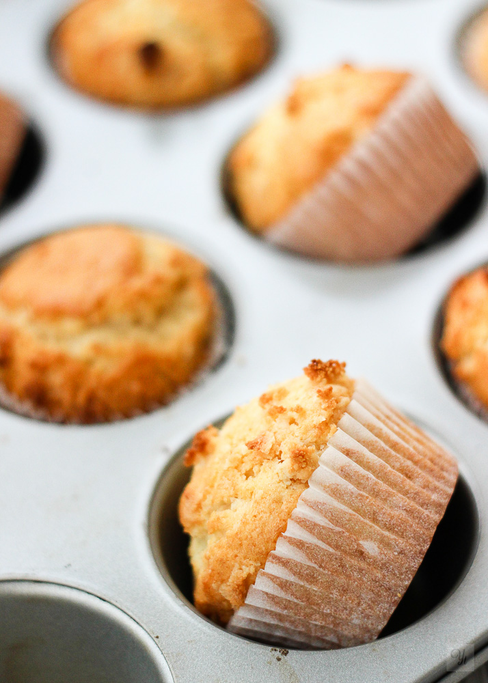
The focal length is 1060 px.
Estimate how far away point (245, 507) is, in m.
0.223
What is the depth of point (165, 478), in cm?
26.3
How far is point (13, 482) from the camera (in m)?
0.262
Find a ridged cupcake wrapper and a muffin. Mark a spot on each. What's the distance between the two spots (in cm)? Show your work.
Ridged cupcake wrapper: at (353, 533), depth ≈ 21.7 cm
Muffin: at (312, 511), depth ≈ 21.6 cm
Difference in the image plane ≈ 1.0 cm
Depth difference = 21.7 - 21.6 = 0.1 cm
Distance = √(difference in the image plane² + depth difference²) = √(1.0² + 0.1²) = 1.0 cm
